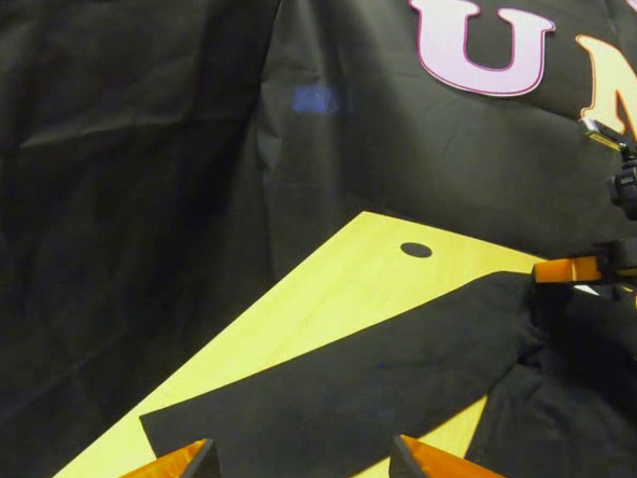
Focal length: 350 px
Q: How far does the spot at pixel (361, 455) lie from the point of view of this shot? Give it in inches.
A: 7.6 inches
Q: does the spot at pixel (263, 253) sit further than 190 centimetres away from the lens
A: no
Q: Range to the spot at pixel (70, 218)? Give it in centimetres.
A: 36.8 centimetres
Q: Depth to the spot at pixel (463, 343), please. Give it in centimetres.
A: 31.1 centimetres
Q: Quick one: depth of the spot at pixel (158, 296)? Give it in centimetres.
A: 56.1 centimetres
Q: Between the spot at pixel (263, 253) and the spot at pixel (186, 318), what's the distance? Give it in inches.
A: 12.1 inches
